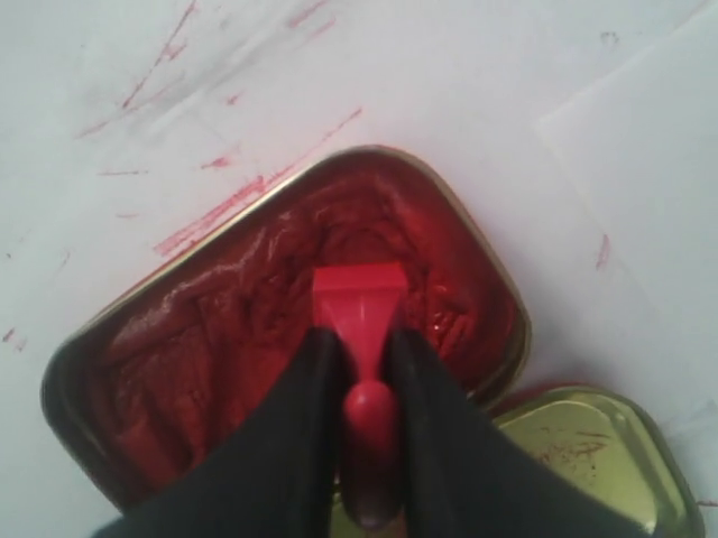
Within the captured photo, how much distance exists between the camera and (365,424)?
0.10 meters

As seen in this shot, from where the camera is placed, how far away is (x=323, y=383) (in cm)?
9.5

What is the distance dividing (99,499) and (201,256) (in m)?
0.10

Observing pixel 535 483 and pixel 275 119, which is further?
pixel 275 119

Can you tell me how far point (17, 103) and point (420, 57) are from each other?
0.12 meters

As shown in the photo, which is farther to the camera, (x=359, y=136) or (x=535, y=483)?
(x=359, y=136)

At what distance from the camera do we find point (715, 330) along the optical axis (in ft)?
0.56

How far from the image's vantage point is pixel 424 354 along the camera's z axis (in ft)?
0.34

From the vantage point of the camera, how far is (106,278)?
0.18m

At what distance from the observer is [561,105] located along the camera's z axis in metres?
0.16

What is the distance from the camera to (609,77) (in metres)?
0.16

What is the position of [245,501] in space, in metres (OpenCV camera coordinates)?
(-0.013, 0.029, 0.063)

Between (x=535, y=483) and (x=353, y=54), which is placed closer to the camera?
(x=535, y=483)

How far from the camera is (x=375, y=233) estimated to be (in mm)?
161

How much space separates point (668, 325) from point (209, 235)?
0.471 feet

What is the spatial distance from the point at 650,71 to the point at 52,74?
0.17 m

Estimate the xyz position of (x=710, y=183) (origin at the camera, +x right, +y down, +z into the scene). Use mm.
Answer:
(103, -19, 163)

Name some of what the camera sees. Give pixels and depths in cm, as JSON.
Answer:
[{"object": "red stamp", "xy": [357, 298], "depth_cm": 11.9}, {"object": "white paper", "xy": [645, 157], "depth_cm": 16.3}, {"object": "open oval tin", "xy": [192, 359], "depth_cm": 17.2}, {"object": "tabletop", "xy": [169, 67], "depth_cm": 16.4}]
